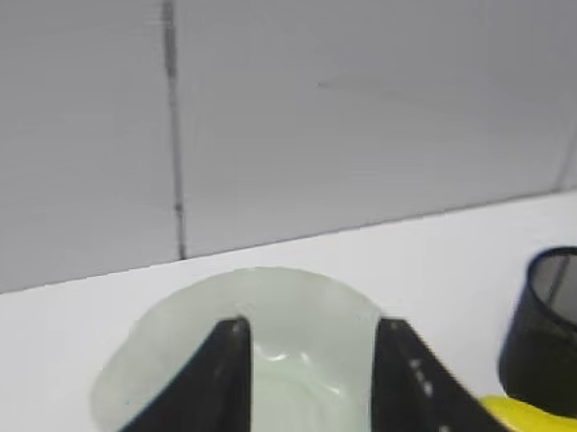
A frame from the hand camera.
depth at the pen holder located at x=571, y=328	418 millimeters
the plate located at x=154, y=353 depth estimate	465 millimeters
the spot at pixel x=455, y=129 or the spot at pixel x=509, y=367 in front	The spot at pixel x=509, y=367
